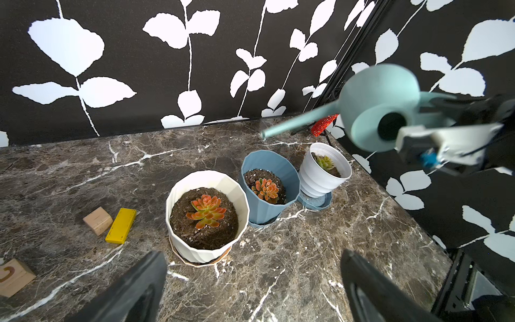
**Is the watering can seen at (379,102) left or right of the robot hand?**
right

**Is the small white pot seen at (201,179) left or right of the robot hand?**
left

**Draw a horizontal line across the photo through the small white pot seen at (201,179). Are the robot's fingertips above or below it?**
below

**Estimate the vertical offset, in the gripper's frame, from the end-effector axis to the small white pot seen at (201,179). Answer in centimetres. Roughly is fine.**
down 11 cm

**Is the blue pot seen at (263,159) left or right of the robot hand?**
right

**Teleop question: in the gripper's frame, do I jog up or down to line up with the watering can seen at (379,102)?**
up

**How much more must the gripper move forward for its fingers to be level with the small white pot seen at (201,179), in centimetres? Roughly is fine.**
about 23 cm

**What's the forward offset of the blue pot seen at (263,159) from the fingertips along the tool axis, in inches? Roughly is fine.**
about 13 in

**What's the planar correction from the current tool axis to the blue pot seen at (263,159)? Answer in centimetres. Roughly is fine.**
right 3 cm, then down 12 cm

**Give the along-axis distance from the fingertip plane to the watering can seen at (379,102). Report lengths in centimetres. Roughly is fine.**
about 24 cm

